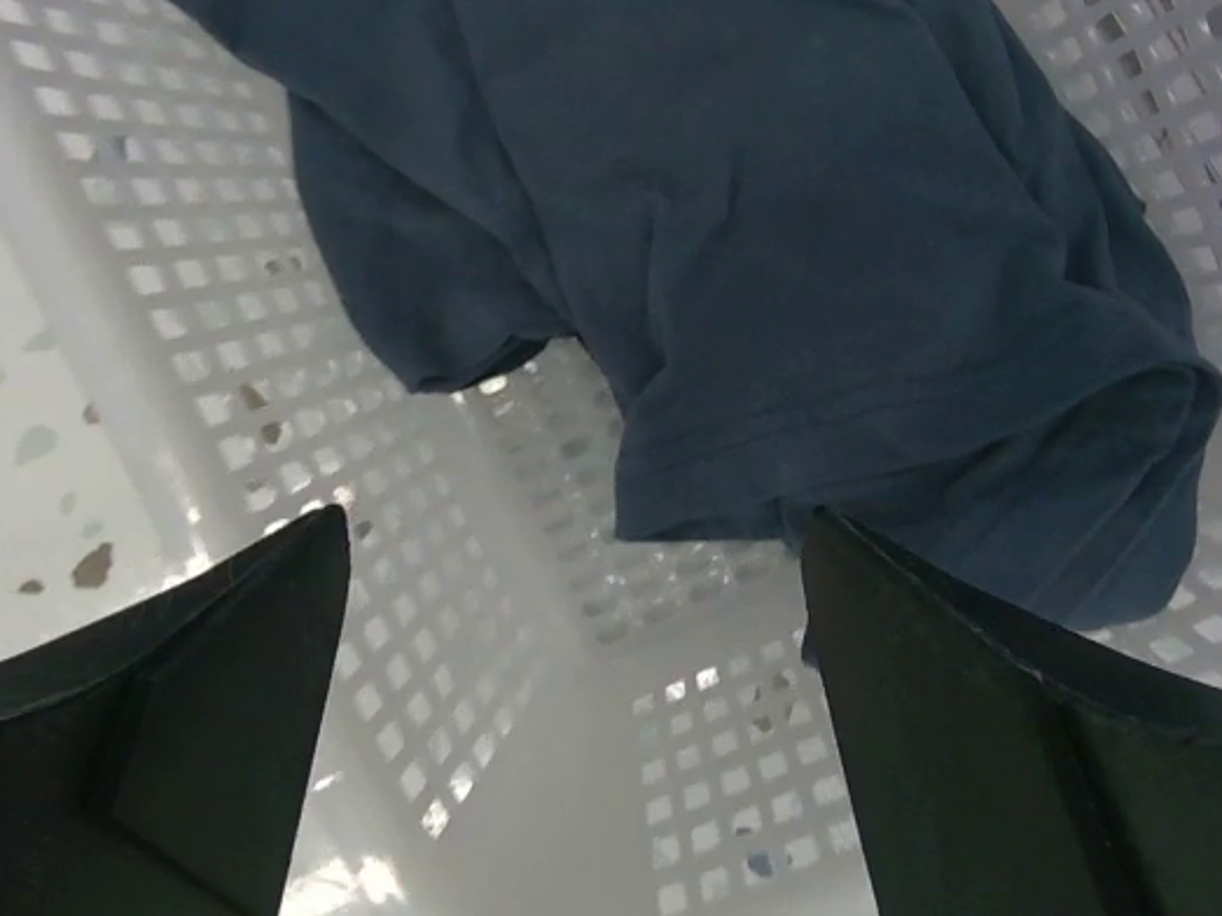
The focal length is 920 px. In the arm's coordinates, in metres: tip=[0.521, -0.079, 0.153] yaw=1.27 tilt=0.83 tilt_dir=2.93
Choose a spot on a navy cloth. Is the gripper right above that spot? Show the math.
Navy cloth: pixel (685, 108)
Spot straight below the gripper: (613, 465)
Gap right in the image ≈ 0.019 m
Gap up in the image ≈ 0.094 m
Image right, in the arm's axes = (cos(yaw), sin(yaw)) = (cos(1.27), sin(1.27)) = (0.296, 0.955)
Image up, in the arm's axes = (-sin(yaw), cos(yaw)) = (-0.955, 0.296)
Move = gap right × image right + gap up × image up = 0.019 × (0.296, 0.955) + 0.094 × (-0.955, 0.296) = (-0.084, 0.046) m
Goal = tip + move = (0.521, -0.079) + (-0.084, 0.046) = (0.437, -0.033) m
Distance to move = √((-0.084)² + 0.046²) = 0.096 m
Lined up (within 0.02 m)? 0.096 ≥ 0.02, so no
